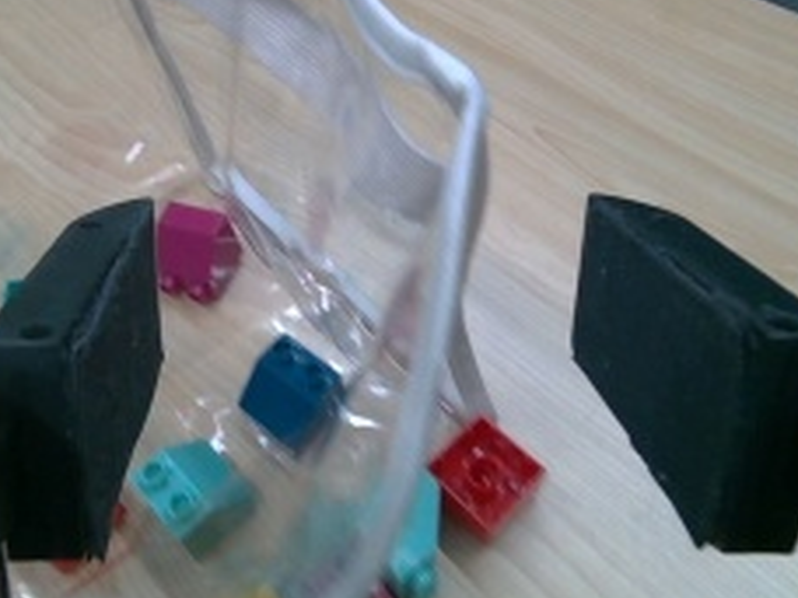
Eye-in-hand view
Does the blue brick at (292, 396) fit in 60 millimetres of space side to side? Yes
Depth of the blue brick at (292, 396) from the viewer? 294 millimetres
